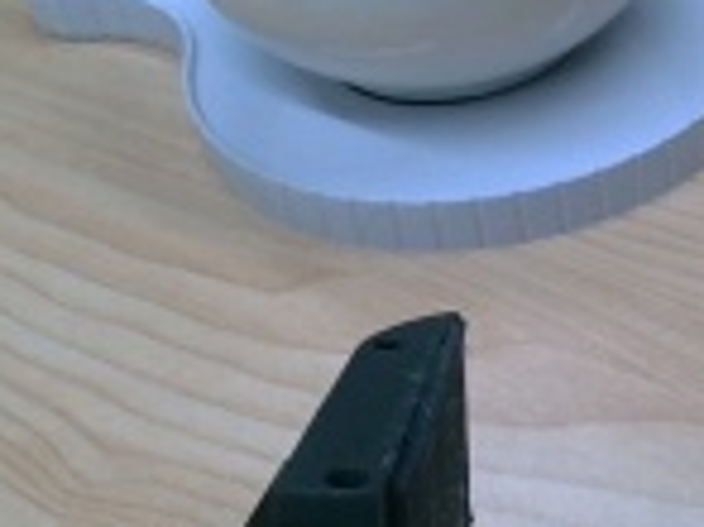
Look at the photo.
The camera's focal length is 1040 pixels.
the spot at (371, 256) z-depth:
26 cm.
range to the spot at (533, 98):
27 cm.
nearest to cam (the spot at (668, 55)|the spot at (481, 433)):
The spot at (481, 433).
